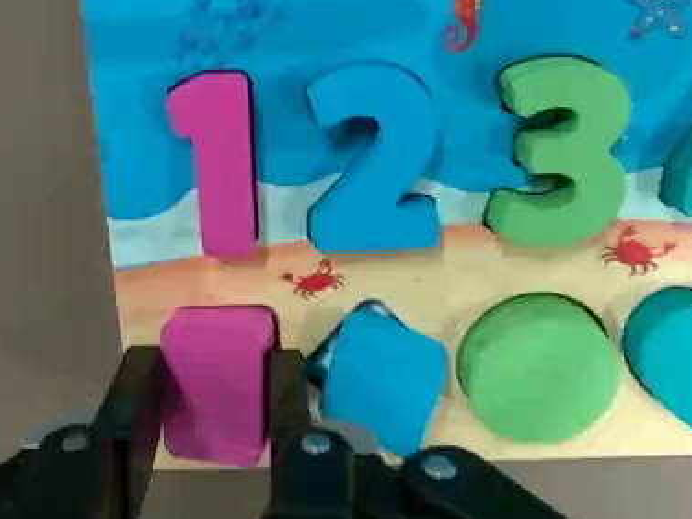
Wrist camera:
Which horizontal direction in the camera image points from the blue square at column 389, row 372 toward the pink block at column 214, row 346: left or right?
A. left B. right
A. left
Were the blue square swapped with the pink block at column 214, row 346, would the blue square move toward the left side of the frame?
A. yes B. no
A. yes
Poking the green circle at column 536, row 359 so it moves toward the image's vertical centre line: left or right side?
A. left B. right
B. right
